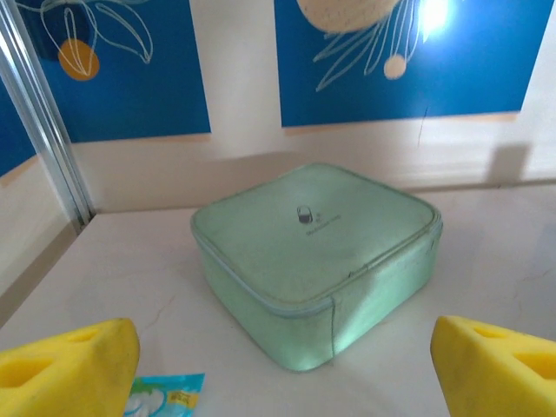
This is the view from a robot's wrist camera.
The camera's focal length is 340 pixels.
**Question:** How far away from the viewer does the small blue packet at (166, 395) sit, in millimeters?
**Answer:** 307 mm

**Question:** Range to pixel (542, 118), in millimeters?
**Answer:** 595 mm

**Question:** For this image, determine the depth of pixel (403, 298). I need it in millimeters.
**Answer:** 392 mm

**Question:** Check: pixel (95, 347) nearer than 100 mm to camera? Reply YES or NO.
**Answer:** YES

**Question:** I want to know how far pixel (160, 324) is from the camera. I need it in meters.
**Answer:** 0.402 m

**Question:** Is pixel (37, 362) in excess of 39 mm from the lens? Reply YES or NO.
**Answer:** YES

